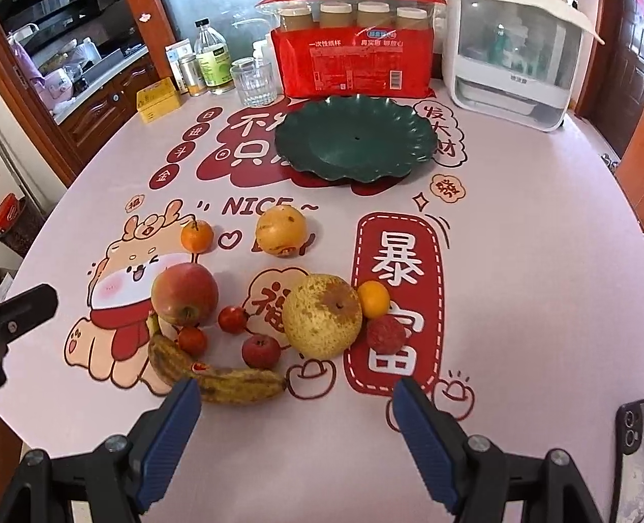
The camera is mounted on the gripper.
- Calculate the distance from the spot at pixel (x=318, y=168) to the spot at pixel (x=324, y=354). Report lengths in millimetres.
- Around 249 mm.
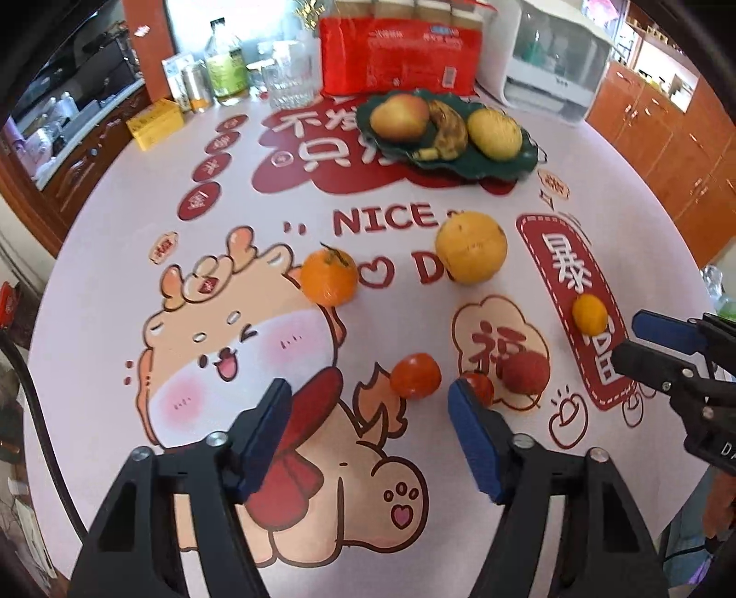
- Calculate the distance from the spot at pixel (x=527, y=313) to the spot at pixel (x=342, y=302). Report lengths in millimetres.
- Around 147 mm.
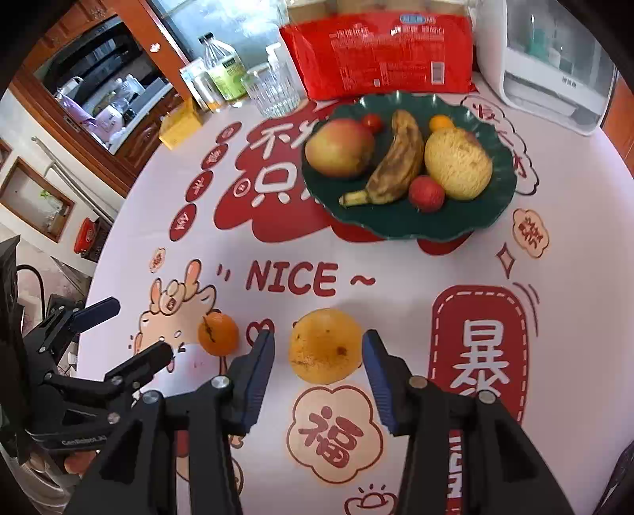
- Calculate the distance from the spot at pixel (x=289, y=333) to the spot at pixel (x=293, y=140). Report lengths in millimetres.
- Around 262 mm.
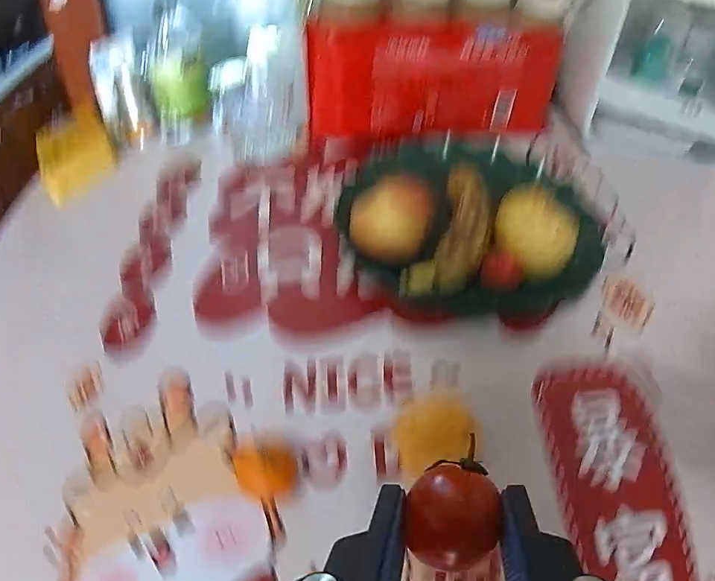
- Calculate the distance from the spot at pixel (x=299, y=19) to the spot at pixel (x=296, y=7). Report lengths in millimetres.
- Around 56 mm.
